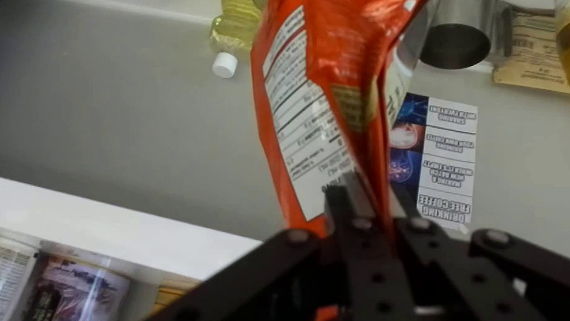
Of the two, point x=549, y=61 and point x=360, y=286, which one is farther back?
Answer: point x=549, y=61
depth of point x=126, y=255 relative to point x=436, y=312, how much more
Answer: 0.246 meters
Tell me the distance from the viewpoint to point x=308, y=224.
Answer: 0.166 meters
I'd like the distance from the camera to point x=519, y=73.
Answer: 0.621 meters
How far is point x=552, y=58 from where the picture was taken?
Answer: 0.600 meters
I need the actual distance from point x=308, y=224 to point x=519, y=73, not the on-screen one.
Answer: 0.569 meters
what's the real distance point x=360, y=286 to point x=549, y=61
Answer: 0.627 meters
